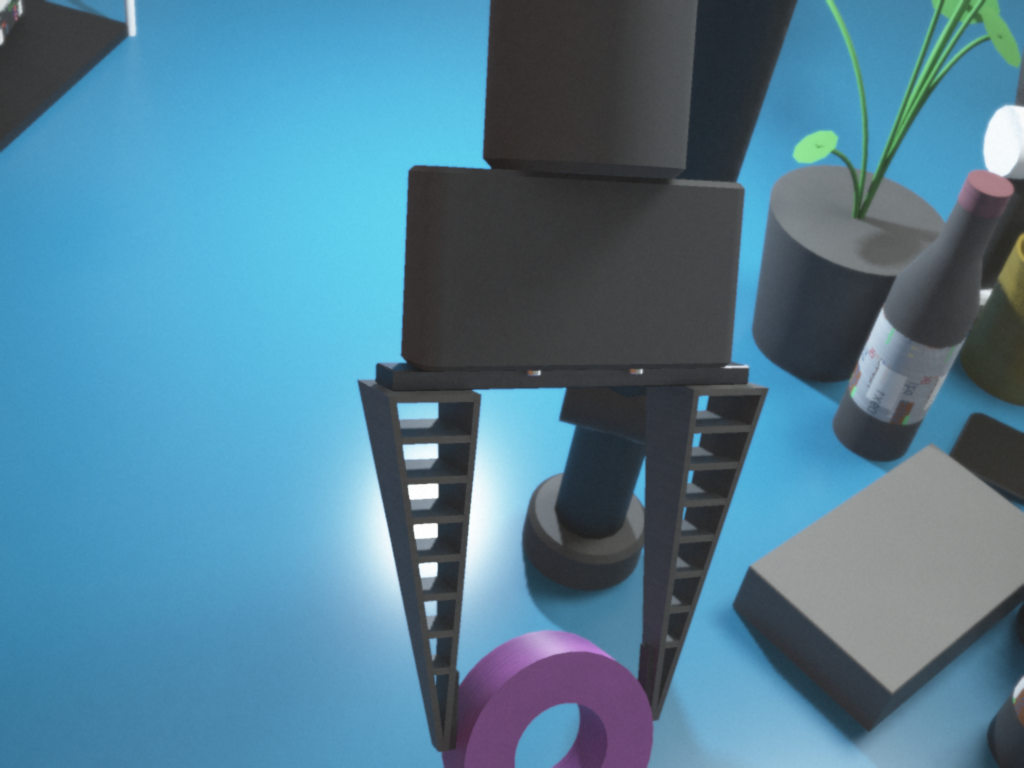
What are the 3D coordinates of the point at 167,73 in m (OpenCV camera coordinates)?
(-0.323, -0.291, 1.210)

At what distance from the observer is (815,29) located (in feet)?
4.866

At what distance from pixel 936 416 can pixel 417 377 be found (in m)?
0.747

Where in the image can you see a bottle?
(921, 328)

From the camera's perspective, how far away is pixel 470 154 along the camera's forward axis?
3.893ft

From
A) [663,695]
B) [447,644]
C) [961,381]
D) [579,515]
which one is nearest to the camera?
[447,644]

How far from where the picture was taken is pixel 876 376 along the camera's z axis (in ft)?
3.031

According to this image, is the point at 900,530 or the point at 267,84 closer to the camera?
the point at 900,530

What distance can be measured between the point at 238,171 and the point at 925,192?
2.149 feet

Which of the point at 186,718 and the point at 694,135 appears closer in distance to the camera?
the point at 694,135

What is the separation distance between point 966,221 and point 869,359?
0.428 ft

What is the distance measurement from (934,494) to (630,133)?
24.12 inches

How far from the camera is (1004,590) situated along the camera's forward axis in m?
0.831

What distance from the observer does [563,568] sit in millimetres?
819

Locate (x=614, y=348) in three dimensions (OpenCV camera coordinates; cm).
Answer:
(3.0, -1.0, 38.0)

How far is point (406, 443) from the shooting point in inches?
14.04

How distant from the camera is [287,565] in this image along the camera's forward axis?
0.814 m

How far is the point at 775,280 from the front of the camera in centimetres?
98.3
